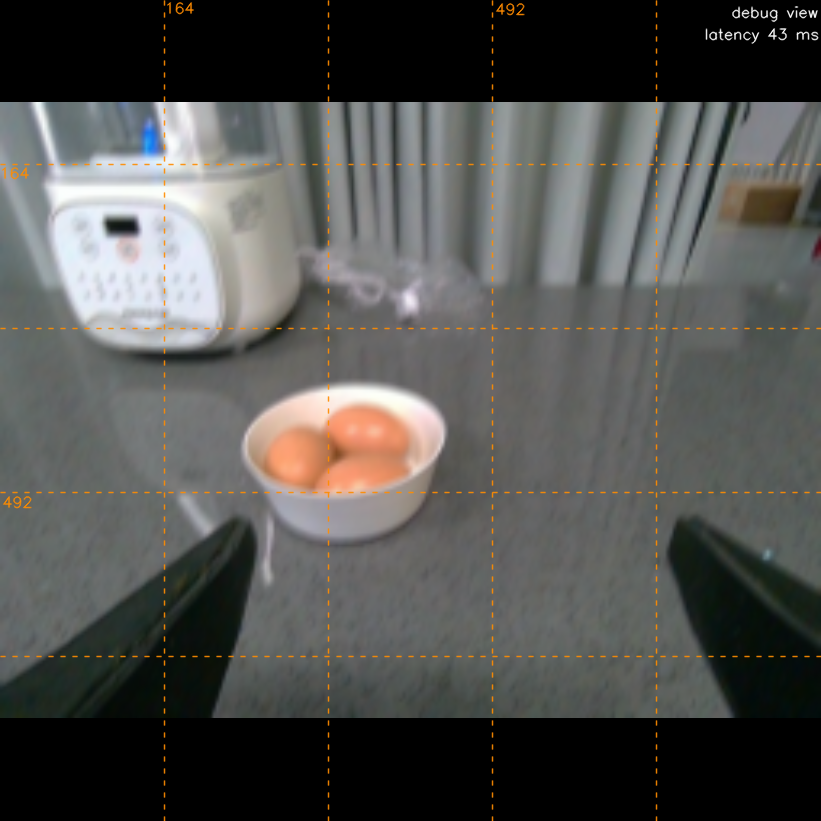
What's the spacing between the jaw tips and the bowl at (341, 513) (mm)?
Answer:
169 mm
